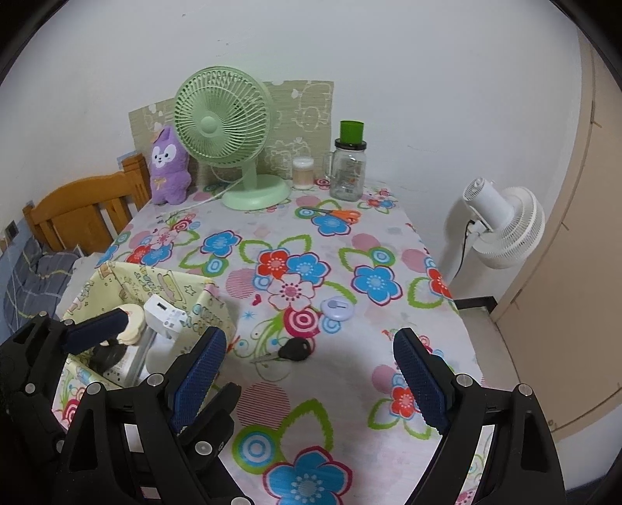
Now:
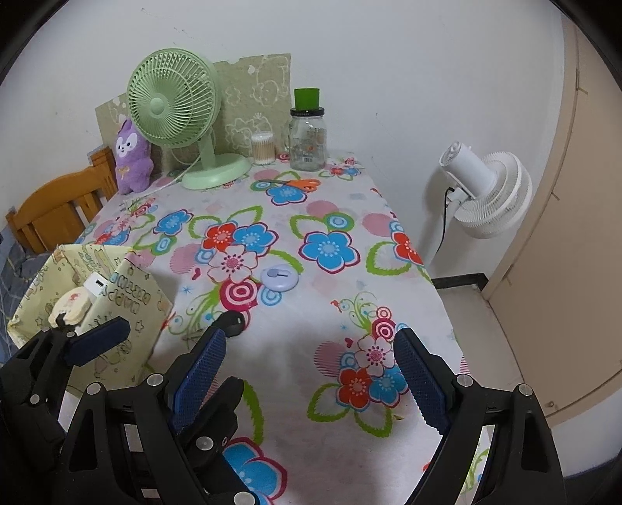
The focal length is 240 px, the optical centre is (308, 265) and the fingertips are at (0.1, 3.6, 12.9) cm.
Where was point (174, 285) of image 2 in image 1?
[235, 309]
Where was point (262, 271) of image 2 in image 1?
[322, 302]
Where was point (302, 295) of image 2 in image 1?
[357, 325]
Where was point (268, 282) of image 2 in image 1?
[328, 312]
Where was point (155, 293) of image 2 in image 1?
[226, 320]
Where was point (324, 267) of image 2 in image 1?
[374, 299]
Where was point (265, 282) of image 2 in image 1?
[325, 312]
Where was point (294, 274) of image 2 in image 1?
[350, 306]
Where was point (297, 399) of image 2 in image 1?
[360, 412]
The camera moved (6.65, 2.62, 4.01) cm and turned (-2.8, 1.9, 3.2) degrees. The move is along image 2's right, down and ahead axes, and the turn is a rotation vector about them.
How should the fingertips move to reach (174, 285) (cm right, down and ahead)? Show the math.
Match in image 1: (235, 309)
Lens distortion: too large to triangulate
Estimated depth ≈ 28.4 cm
Right of the camera ≈ -18.0 cm
Down from the camera ≈ 2.6 cm
Offset = (right, down, depth) - fingertips = (-18.0, 2.6, 28.4) - (0.1, 3.6, 12.9) = (-18.1, -1.0, 15.5) cm
Would the fingertips close on that exact spot? no
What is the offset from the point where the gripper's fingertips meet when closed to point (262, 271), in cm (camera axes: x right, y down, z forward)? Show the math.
Match in image 1: (322, 302)
Lens distortion: small
Without the rotation = (322, 302) rotated by (2.8, -1.9, -3.2) degrees = (316, 289)
Disparity in x = 316 - 262 = 54 px
Pixels from centre = 316 - 308 = 8 px
Depth = (focal length · move right - pixels from centre · move ahead) / disparity = (240 · 6.65 - 8 · 4.01) / 54 = (1596 - 32.08) / 54 = 1563.92 / 54 = 29.0 cm
Right of the camera = (x - centre x) · depth / focal length = (262 - 308) · 29.0 / 240 = -5.6 cm
Down from the camera = (y - centre y) · depth / focal length = (271 - 265) · 29.0 / 240 = 0.7 cm
Offset = (right, down, depth) - fingertips = (-5.6, 0.7, 29.0) - (0.1, 3.6, 12.9) = (-5.7, -2.9, 16.1) cm
Would the fingertips close on that exact spot? no
